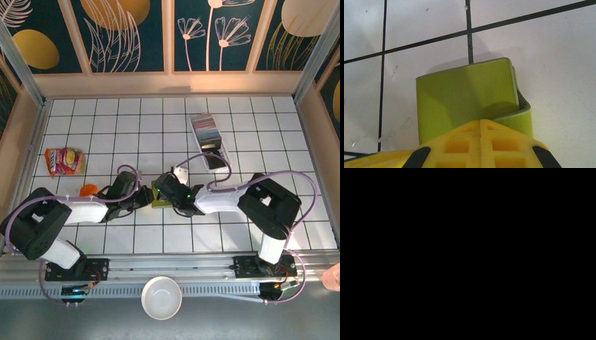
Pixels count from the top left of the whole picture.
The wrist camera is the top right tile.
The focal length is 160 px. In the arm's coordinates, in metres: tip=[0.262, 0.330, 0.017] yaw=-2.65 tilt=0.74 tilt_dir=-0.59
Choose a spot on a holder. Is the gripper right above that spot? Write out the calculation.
Holder: pixel (464, 95)
Spot straight below the gripper: (488, 126)
Gap right in the image ≈ -0.009 m
Gap up in the image ≈ 0.019 m
Image right, in the arm's axes = (cos(yaw), sin(yaw)) = (cos(-2.65), sin(-2.65)) = (-0.882, -0.472)
Image up, in the arm's axes = (-sin(yaw), cos(yaw)) = (0.472, -0.882)
Move = gap right × image right + gap up × image up = -0.009 × (-0.882, -0.472) + 0.019 × (0.472, -0.882) = (0.017, -0.013) m
Target = tip + move = (0.262, 0.330) + (0.017, -0.013) = (0.279, 0.317) m
Distance to move = √(0.017² + (-0.013)²) = 0.021 m
Lined up (within 0.02 m)? 0.021 ≥ 0.02, so no
